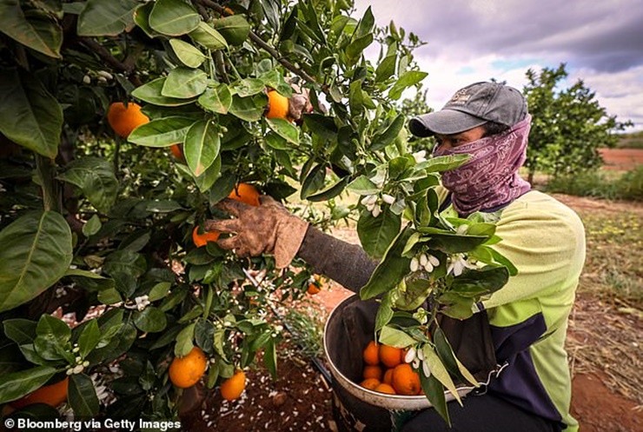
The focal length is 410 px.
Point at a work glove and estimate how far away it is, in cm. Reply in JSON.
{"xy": [260, 229], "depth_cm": 72.4}
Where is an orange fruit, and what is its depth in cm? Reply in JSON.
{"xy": [45, 395], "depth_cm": 59.3}
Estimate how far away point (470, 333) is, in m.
0.807
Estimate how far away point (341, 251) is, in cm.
79.2
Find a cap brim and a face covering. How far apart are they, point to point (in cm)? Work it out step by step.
Cap brim: pixel (443, 122), depth ≈ 88.5 cm
Face covering: pixel (488, 170), depth ≈ 86.8 cm
Gap across the image ≈ 14.0 cm
Depth gap = 88.5 − 86.8 = 1.7 cm
Total distance = √(gap across the image² + depth gap²) = √(14.0² + 1.7²) = 14.1 cm
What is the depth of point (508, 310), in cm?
77.6
